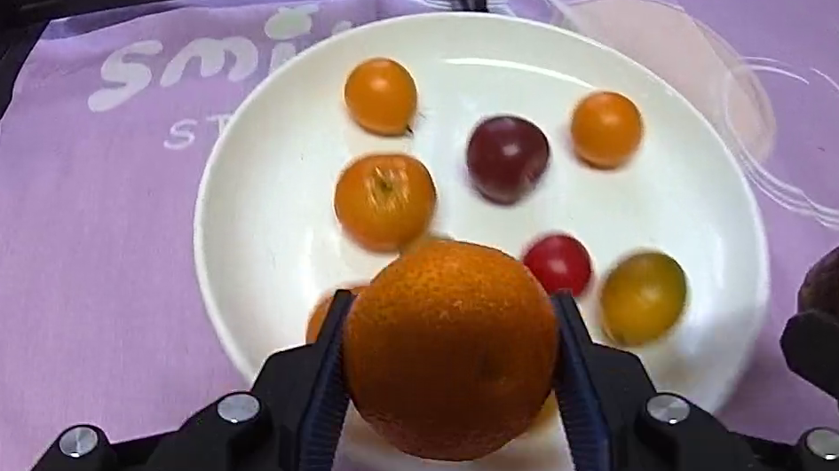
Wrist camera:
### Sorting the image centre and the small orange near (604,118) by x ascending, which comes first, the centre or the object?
the centre

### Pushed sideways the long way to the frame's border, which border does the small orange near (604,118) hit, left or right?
left

